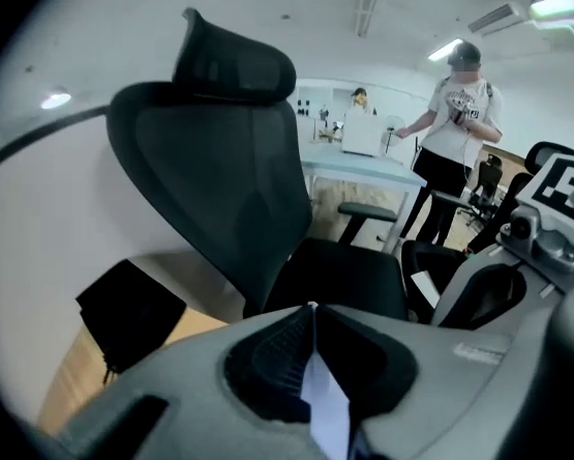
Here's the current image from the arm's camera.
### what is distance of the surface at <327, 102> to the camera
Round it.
151 inches.

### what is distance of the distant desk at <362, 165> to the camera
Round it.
28 inches.

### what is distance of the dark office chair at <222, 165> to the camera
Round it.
11 inches.

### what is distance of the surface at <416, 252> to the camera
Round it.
24 inches.

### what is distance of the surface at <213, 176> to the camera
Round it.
10 inches.

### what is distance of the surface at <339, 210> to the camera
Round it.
24 inches.

